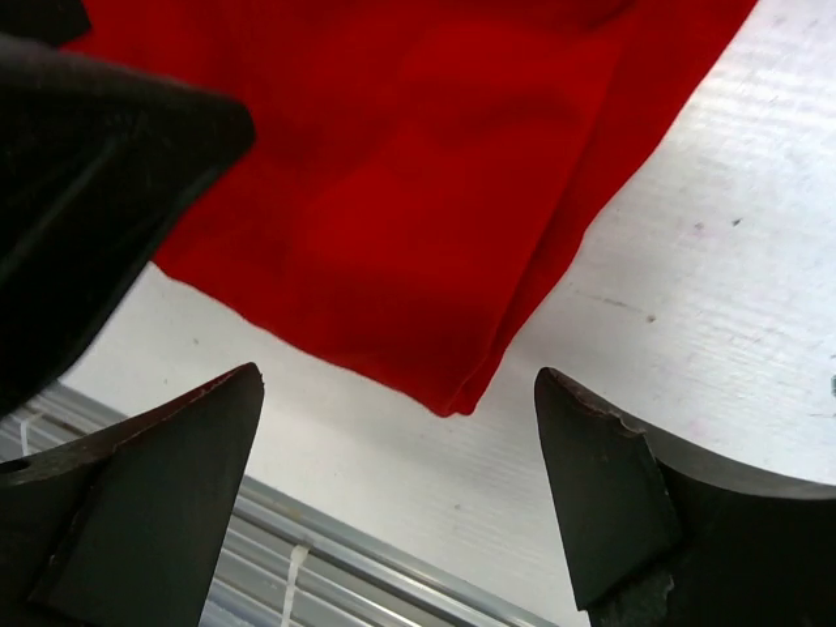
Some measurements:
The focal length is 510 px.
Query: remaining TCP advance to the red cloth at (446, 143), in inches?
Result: Something like 2.8 inches.
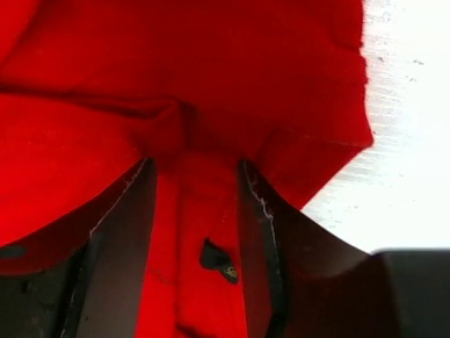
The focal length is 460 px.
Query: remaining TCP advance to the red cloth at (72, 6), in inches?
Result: Something like 0.9 inches.
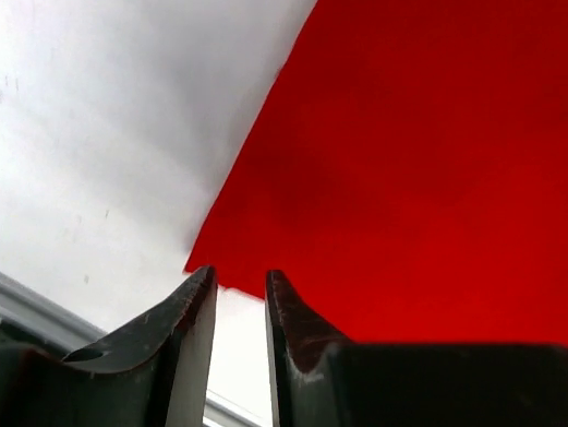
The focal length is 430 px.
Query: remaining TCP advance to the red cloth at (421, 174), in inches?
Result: Something like 0.6 inches.
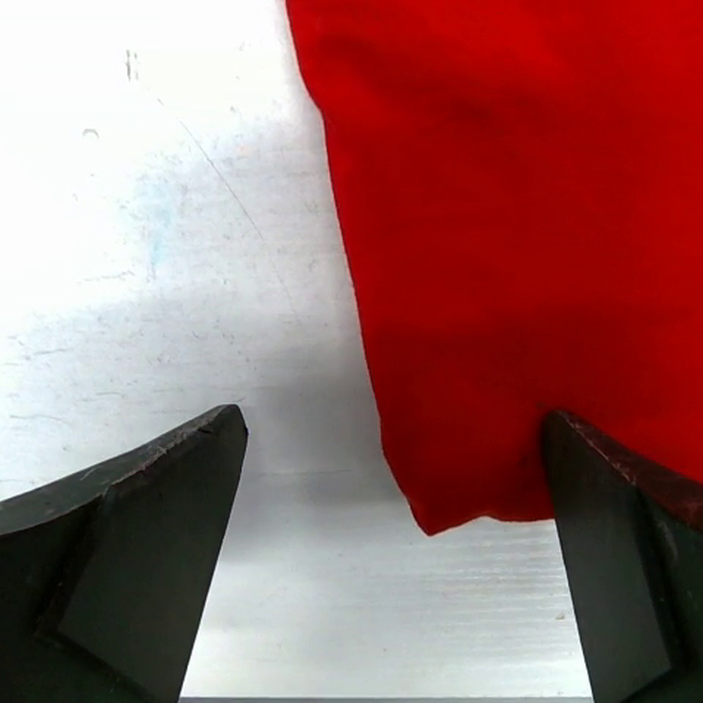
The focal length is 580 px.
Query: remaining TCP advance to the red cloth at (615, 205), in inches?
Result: Something like 1.1 inches.
